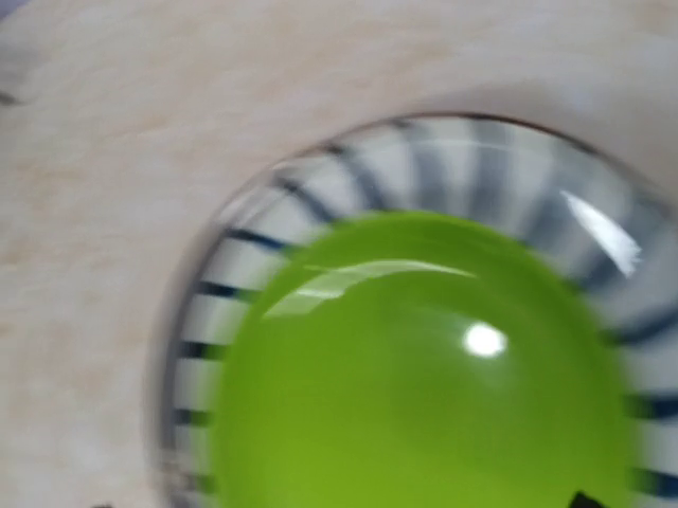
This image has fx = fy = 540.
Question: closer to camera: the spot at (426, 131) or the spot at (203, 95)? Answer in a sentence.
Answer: From the camera's viewpoint, the closer of the spot at (426, 131) and the spot at (203, 95) is the spot at (426, 131).

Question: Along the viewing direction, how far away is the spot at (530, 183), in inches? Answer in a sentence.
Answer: Looking through the camera, the spot at (530, 183) is about 6.9 in away.

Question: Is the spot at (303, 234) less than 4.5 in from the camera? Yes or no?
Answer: No.

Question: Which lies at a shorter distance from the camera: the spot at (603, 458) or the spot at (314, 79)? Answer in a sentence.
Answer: Comparing the spot at (603, 458) with the spot at (314, 79), the nearer to the camera is the spot at (603, 458).

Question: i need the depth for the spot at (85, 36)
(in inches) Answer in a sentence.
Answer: The spot at (85, 36) has a depth from the camera of 15.0 in.

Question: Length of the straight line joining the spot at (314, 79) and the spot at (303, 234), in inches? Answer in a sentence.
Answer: The distance from the spot at (314, 79) to the spot at (303, 234) is 3.7 in.

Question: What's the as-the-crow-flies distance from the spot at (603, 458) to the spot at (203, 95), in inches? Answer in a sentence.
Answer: The distance from the spot at (603, 458) to the spot at (203, 95) is 10.4 in.

